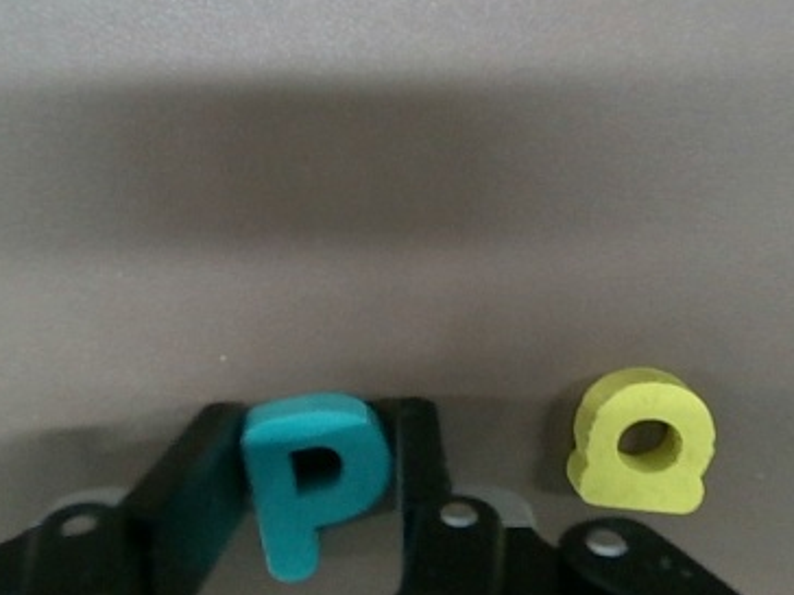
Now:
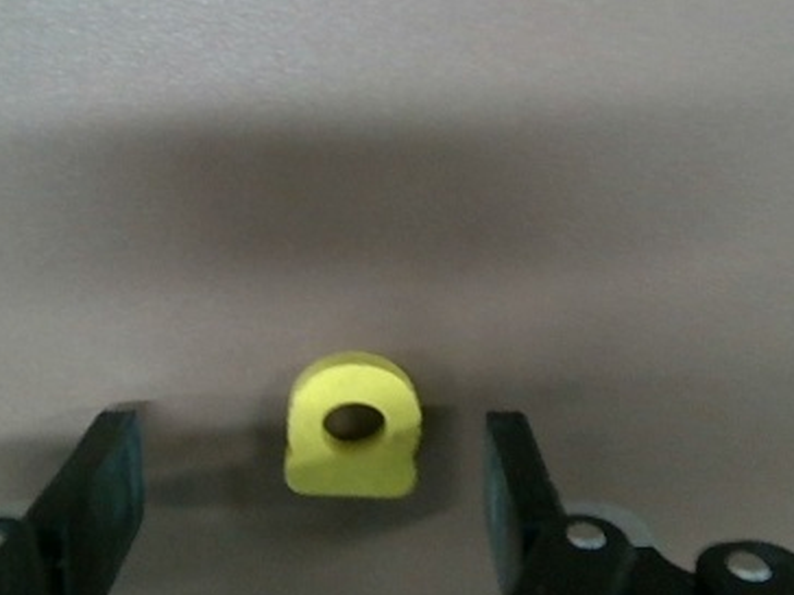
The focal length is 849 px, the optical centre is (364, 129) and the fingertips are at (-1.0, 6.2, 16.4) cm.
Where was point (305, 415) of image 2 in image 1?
[606, 429]
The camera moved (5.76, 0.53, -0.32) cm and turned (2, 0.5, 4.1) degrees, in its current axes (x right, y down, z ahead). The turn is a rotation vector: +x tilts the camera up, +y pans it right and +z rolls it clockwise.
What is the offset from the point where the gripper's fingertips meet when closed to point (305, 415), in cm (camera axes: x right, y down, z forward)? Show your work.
In image 1: (606, 429)
Lens distortion: small
Without the rotation = (606, 429) rotated by (-2, -0.5, -4.1) degrees = (623, 444)
Shift in x = 623 − 305 = 318 px
Pixels from centre = 623 − 364 = 259 px
Depth = (focal length × move right − pixels from centre × move ahead) ÷ shift = (849 × 5.76 − 259 × (-0.32)) ÷ 318 = (4890.24 − (-82.88)) ÷ 318 = 4973.12 ÷ 318 = 15.6 cm
Right of the camera = (x − centre x) × depth ÷ focal length = (305 − 364) × 15.6 ÷ 849 = -1.1 cm
Down from the camera = (y − centre y) × depth ÷ focal length = (415 − 129) × 15.6 ÷ 849 = 5.3 cm
From the fingertips = (right, down, depth) − fingertips = (-1.1, 5.3, 15.6) − (-1.0, 6.2, 16.4) = (-0.1, -0.9, -0.8) cm
Between the fingers? maybe
